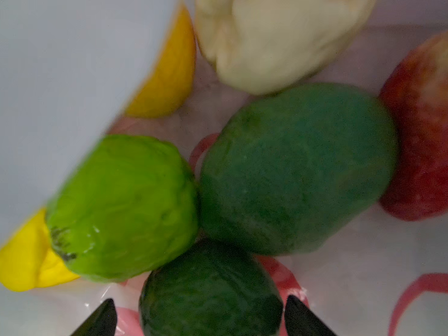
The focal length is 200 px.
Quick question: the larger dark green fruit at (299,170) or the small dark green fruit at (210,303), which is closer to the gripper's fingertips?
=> The small dark green fruit
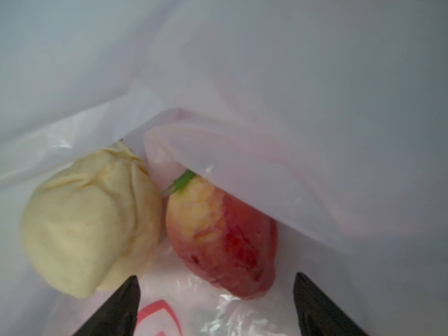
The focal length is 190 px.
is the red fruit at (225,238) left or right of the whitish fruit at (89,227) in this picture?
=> Right
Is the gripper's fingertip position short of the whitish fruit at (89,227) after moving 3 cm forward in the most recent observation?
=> No
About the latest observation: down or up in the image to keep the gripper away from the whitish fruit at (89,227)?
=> Down
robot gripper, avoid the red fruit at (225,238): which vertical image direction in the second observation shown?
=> Down
